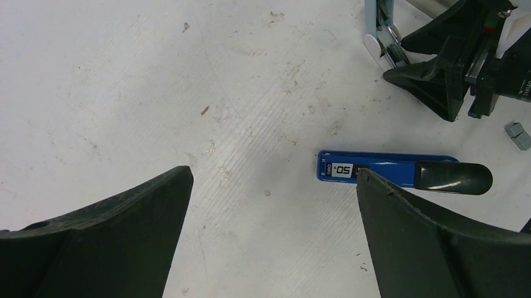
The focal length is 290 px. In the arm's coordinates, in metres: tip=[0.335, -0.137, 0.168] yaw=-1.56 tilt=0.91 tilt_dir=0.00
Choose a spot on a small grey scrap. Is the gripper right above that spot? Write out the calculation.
Small grey scrap: pixel (517, 133)
Spot straight below the gripper: (277, 160)
Offset right in the picture ≈ 0.253 m
Offset up in the picture ≈ 0.028 m
Picture right, in the arm's axes = (cos(yaw), sin(yaw)) = (cos(-1.56), sin(-1.56)) = (0.011, -1.000)
Picture up, in the arm's axes = (-sin(yaw), cos(yaw)) = (1.000, 0.011)
Move = offset right * picture right + offset up * picture up = 0.253 * (0.011, -1.000) + 0.028 * (1.000, 0.011) = (0.031, -0.253) m
Target = tip + move = (0.335, -0.137) + (0.031, -0.253) = (0.366, -0.390) m
Distance to move = sqrt(0.031^2 + (-0.253)^2) = 0.255 m
Lined up (within 0.02 m)? 0.255 >= 0.02, so no
